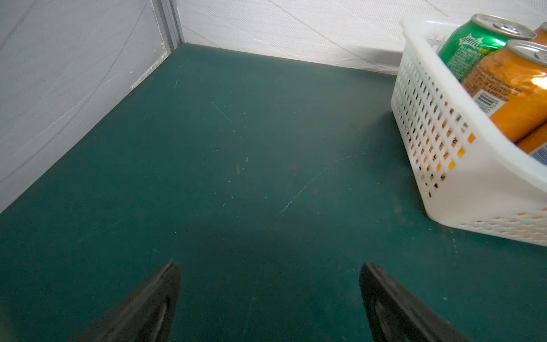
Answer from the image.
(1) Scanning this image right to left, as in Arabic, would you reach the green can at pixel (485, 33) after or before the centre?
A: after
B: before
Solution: B
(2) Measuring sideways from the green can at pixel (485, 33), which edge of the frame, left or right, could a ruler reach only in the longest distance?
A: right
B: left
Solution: B
